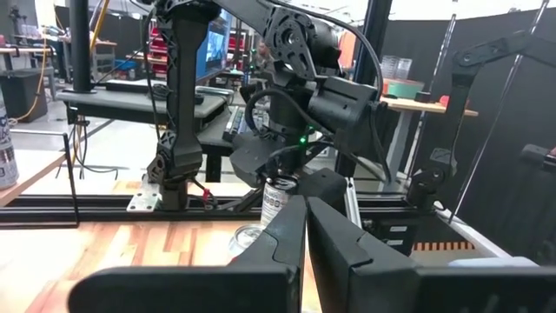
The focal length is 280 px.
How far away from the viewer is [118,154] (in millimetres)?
2765

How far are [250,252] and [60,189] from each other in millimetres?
703

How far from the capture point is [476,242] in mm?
2127

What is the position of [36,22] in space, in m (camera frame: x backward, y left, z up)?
(-4.020, 3.525, 1.973)

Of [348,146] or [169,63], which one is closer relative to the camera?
[348,146]

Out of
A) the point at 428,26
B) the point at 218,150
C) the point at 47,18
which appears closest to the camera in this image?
the point at 218,150

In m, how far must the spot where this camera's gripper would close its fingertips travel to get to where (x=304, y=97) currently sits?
0.249

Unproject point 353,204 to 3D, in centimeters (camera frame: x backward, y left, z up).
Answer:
(-60.3, -15.6, -9.8)

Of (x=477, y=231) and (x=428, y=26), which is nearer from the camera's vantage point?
(x=477, y=231)

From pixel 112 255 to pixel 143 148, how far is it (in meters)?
2.801

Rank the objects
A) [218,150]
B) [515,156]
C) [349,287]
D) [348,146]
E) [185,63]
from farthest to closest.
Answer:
[515,156]
[218,150]
[185,63]
[348,146]
[349,287]

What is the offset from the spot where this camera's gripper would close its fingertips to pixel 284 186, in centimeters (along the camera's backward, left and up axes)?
(-29.2, 0.4, -2.0)

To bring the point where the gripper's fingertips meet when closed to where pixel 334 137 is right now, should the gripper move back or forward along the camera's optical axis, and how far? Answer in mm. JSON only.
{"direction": "forward", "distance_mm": 214}

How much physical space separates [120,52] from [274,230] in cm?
619.9

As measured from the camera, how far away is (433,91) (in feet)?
8.762

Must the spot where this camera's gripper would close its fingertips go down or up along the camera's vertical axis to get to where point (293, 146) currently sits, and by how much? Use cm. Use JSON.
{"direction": "up", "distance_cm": 3.5}

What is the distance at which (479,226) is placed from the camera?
219.3 centimetres

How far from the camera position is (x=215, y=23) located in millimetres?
1034

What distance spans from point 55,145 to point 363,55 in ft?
11.049

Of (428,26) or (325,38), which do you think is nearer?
(325,38)

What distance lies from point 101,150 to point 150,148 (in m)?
0.459

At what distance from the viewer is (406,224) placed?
0.708 m

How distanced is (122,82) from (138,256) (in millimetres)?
790

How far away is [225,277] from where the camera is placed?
3.4 cm

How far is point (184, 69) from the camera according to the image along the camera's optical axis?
0.476m

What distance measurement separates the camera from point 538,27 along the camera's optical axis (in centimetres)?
185.4

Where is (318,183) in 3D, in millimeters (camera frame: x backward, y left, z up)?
(-365, -49, -32)
